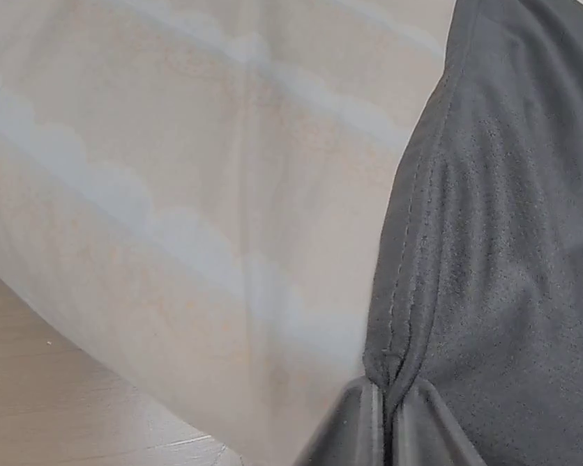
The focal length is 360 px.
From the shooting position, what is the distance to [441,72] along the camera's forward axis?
0.15 meters

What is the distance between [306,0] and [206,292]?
14.6cm

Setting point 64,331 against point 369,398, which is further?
point 64,331

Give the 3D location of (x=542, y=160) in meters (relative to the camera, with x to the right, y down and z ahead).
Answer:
(0.106, -0.030, 0.128)

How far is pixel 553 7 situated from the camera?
0.593 ft

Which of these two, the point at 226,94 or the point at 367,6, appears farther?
the point at 367,6

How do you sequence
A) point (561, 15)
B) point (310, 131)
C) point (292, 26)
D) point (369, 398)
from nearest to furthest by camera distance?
point (369, 398), point (310, 131), point (292, 26), point (561, 15)

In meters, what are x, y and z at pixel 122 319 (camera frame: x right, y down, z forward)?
(-0.050, 0.025, 0.105)

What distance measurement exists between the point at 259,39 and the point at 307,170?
0.07m

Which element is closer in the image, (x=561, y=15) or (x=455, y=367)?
(x=455, y=367)

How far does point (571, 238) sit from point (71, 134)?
0.615 feet

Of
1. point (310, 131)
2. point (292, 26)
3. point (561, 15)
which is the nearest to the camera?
point (310, 131)

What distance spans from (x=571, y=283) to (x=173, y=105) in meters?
0.16

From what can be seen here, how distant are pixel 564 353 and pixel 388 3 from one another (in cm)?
19.1

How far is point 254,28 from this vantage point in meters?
0.14

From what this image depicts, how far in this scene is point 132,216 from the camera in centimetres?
10.9

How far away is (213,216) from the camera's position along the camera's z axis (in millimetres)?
110

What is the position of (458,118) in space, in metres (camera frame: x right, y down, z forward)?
(0.067, -0.047, 0.132)

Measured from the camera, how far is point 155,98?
124 millimetres

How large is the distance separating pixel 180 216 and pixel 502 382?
0.362ft

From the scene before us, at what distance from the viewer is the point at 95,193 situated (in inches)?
4.32

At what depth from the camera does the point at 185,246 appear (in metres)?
0.11

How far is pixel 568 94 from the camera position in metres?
0.14
